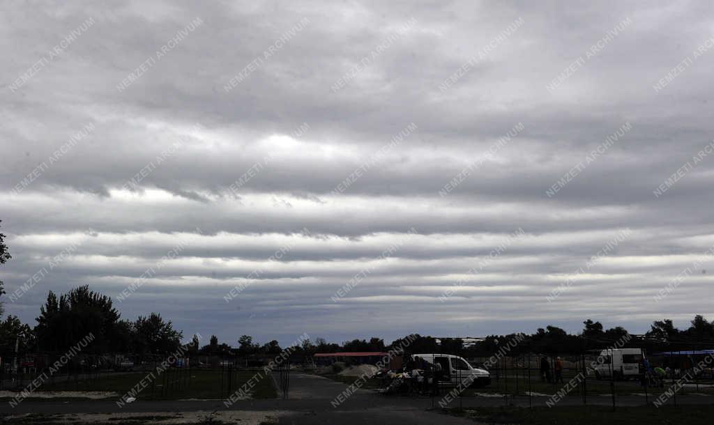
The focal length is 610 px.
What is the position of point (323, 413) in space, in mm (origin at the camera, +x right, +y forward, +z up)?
(-1123, 20734, -6819)

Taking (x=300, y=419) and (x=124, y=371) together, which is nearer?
(x=300, y=419)

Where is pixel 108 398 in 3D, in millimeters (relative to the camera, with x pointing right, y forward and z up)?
(-11258, 27703, -8448)

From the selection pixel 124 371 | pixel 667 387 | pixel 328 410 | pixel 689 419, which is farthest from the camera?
pixel 124 371

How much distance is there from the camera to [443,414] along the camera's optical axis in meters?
20.5

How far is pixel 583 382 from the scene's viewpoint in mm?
22125

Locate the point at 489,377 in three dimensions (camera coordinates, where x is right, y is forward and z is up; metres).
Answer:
(7.41, 34.12, -9.24)

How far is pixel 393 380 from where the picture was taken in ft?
98.4

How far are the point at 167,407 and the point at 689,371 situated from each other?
4052 centimetres

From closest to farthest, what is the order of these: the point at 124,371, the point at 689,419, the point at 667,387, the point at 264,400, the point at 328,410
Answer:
1. the point at 689,419
2. the point at 328,410
3. the point at 264,400
4. the point at 667,387
5. the point at 124,371

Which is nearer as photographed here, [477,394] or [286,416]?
[286,416]

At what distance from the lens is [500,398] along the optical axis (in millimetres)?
27219

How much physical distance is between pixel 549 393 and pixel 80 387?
28884mm

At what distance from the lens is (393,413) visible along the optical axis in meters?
21.0

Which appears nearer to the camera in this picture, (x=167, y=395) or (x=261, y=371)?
(x=167, y=395)

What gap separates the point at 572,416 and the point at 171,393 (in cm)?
2104

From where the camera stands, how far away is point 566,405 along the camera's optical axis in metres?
23.0

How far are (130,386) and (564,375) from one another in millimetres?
36386

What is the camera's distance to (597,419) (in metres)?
18.3

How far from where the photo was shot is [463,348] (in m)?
34.2

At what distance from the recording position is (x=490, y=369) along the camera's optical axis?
65250 mm

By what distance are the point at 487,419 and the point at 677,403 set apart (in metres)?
10.3

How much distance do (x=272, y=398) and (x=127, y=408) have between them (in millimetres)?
7453
